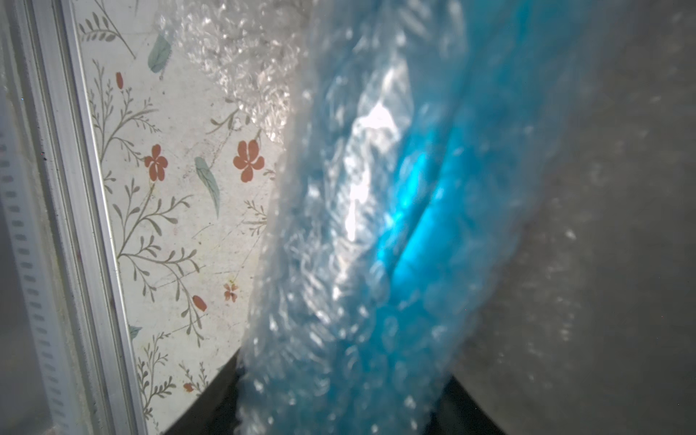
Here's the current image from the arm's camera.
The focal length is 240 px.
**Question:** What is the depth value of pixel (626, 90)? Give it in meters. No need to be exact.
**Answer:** 0.07

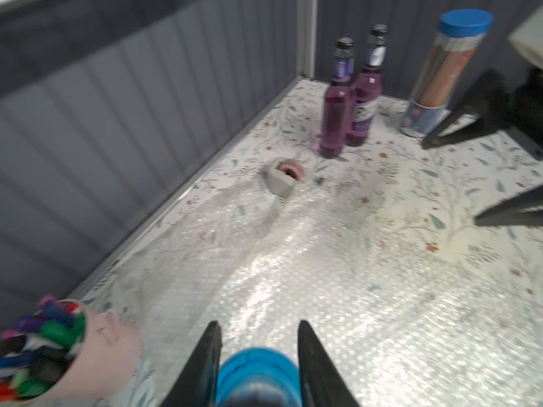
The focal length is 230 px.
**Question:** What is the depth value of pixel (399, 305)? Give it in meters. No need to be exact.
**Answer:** 0.34

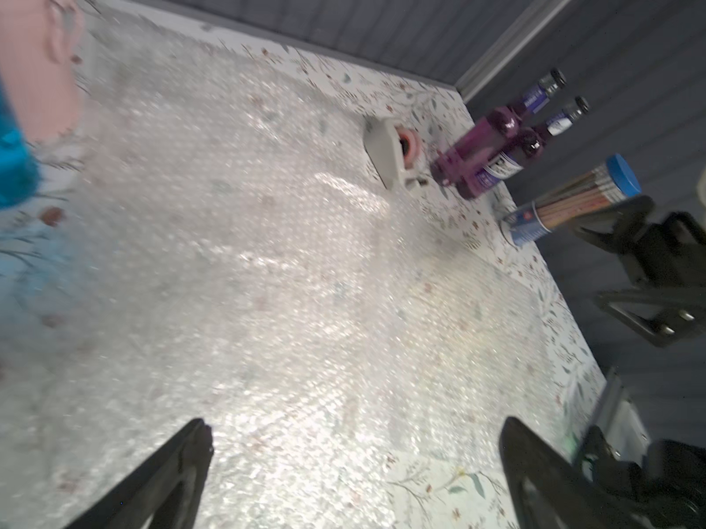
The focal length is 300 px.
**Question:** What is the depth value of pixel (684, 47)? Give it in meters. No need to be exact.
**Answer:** 0.51

